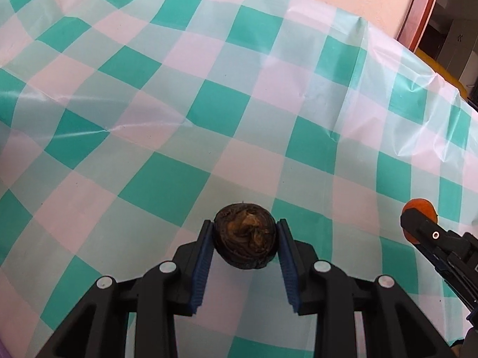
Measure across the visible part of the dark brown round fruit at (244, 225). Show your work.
Actual size ≈ 3.7 cm
Opposite edges: (243, 202), (247, 269)
Size in the image = √((247 − 243)² + (269 − 202)²) = 67 px
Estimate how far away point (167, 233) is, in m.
0.138
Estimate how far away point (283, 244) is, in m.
0.100
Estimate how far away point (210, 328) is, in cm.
10.2
